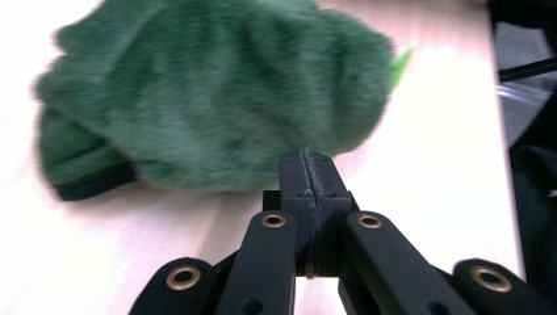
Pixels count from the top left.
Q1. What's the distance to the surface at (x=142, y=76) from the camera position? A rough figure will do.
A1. approx. 12 cm

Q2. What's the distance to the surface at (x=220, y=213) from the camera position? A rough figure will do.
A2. approx. 15 cm

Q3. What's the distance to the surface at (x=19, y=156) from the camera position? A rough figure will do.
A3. approx. 16 cm

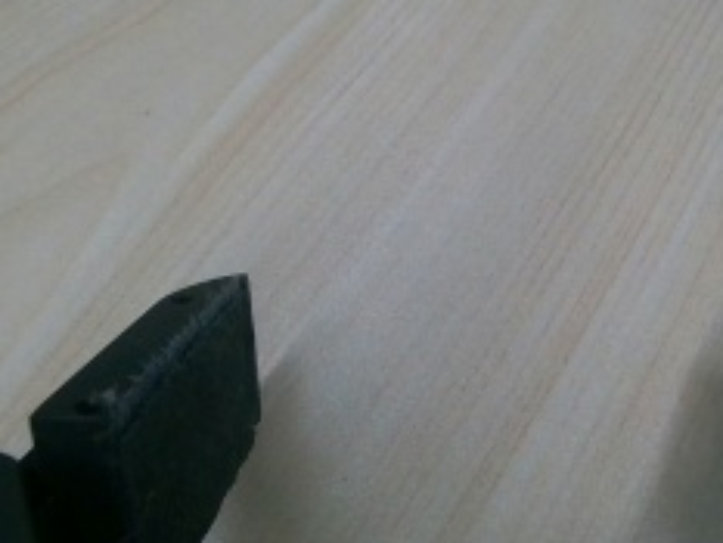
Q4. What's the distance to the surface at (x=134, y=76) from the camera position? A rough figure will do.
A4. approx. 14 cm

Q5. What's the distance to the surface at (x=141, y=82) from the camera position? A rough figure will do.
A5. approx. 14 cm

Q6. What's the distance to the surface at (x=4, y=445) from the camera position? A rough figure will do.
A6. approx. 11 cm

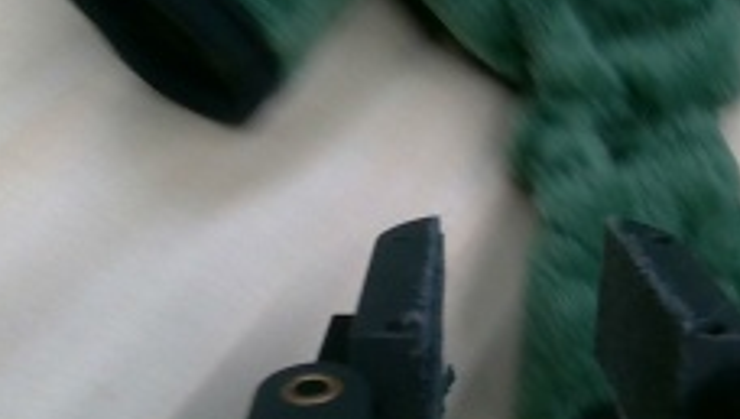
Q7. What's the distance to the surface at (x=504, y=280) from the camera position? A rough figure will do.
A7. approx. 15 cm

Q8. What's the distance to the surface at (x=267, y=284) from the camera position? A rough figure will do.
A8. approx. 14 cm

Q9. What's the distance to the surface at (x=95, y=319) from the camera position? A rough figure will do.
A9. approx. 14 cm

